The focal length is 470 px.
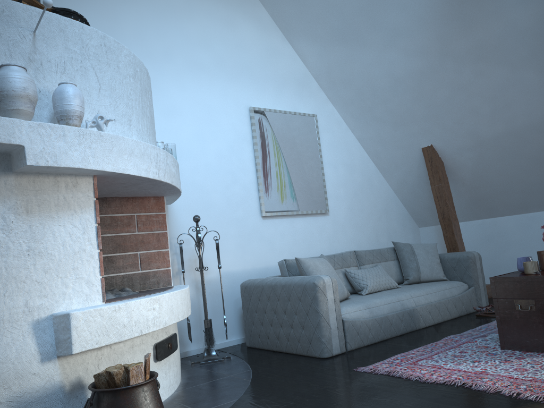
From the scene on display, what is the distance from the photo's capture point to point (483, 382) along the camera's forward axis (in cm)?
253

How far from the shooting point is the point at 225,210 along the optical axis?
15.4 feet

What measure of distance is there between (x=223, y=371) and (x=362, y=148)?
3.58 metres

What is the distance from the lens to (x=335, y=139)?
5.82 metres

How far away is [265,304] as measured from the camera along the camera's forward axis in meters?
4.05

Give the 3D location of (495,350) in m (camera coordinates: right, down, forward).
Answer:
(1.52, 1.00, 3.21)

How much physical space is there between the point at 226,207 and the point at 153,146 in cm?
177

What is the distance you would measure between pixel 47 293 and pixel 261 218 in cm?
280

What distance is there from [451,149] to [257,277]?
265cm

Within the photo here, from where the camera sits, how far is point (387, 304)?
4.09 metres

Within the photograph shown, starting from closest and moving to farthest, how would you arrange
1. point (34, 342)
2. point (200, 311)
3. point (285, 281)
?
point (34, 342), point (285, 281), point (200, 311)

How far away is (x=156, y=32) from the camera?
4546mm

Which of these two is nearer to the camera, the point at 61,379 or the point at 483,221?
the point at 61,379

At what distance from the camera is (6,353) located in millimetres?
2154

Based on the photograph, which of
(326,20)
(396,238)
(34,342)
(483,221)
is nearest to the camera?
(34,342)

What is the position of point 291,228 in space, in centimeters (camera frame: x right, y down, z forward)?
(22, 27, 518)

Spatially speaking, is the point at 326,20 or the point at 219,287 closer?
the point at 219,287

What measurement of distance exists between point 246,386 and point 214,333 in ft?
4.67

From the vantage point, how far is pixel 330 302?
3.62 meters

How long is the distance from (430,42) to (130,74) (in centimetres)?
300

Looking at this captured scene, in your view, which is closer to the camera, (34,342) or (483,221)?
(34,342)

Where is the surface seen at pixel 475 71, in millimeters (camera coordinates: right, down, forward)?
(1985, -1290, 4603)

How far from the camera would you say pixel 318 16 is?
5133 mm
